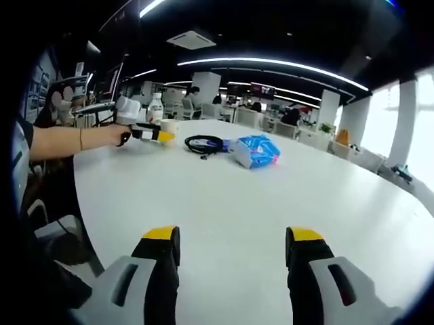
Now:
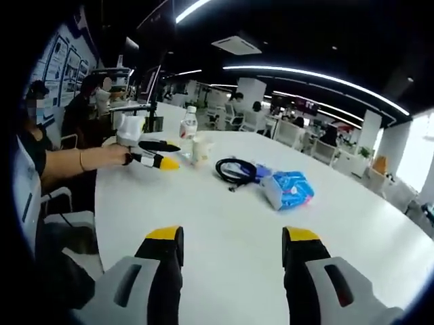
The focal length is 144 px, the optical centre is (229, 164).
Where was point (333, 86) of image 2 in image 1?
[289, 70]
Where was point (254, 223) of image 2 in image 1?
[231, 179]
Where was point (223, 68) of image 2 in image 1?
[178, 64]
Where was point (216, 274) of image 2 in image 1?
[209, 222]
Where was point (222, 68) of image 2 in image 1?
[177, 65]
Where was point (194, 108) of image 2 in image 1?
[159, 94]
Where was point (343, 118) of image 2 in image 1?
[300, 100]
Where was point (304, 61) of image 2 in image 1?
[258, 50]
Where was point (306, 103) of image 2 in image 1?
[262, 89]
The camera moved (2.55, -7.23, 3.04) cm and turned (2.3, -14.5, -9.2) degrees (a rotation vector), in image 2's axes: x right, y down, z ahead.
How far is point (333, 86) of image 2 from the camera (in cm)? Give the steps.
In image 1: (289, 70)
Lens distortion: too large to triangulate
Depth by eye ≈ 338.0 cm
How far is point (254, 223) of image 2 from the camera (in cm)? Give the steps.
In image 1: (231, 179)
Lens distortion: too large to triangulate
Depth by eye ≈ 28.5 cm
